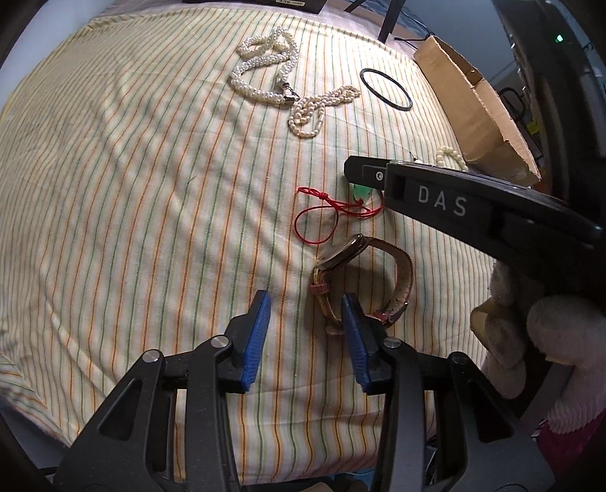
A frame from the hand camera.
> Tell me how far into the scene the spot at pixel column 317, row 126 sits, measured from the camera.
roughly 159 millimetres
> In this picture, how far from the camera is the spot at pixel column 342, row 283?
roughly 137 millimetres
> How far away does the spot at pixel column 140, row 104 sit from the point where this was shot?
roughly 120 millimetres
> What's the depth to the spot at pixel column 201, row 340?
roughly 104 millimetres
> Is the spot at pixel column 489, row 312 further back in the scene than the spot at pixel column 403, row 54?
no
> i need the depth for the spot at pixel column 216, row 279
roughly 115 millimetres
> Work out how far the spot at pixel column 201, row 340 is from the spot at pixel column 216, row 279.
roughly 34 millimetres
